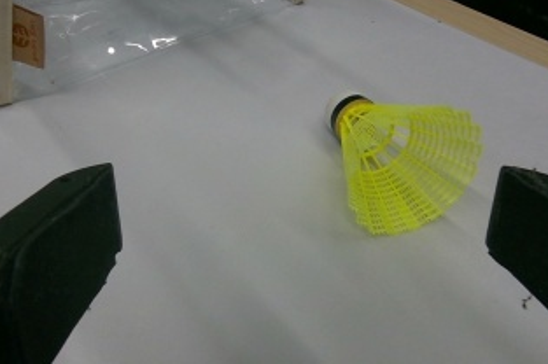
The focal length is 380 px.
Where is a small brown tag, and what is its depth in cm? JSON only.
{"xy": [27, 44], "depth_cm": 21.1}
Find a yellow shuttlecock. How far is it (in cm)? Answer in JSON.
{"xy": [412, 149], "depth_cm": 18.9}
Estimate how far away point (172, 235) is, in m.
0.172
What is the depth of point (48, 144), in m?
0.206
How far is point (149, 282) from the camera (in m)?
0.156
